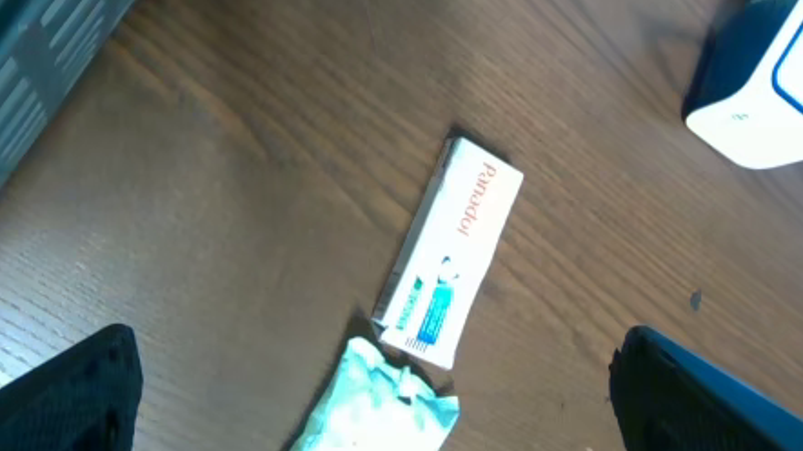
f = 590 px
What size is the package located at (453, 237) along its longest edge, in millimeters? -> Around 126 mm, longest side.
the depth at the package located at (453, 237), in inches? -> 13.8 in.
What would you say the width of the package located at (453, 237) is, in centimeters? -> roughly 5.5 cm
